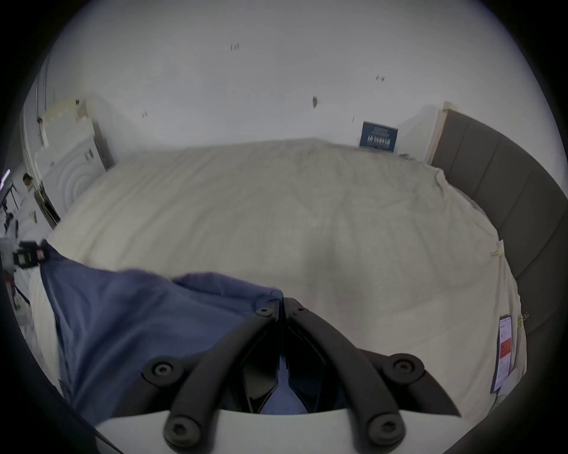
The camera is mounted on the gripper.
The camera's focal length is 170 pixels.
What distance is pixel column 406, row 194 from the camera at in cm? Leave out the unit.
36.5

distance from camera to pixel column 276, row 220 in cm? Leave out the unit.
31.1

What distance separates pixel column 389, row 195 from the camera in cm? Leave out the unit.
36.4

